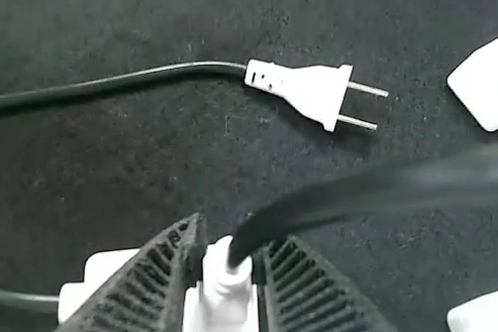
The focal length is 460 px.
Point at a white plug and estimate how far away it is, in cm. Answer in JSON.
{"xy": [313, 89], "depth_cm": 16.5}
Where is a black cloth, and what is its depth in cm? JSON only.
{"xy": [47, 188], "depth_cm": 15.2}
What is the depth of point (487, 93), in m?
0.18
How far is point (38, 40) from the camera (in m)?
0.17
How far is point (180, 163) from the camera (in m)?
0.16
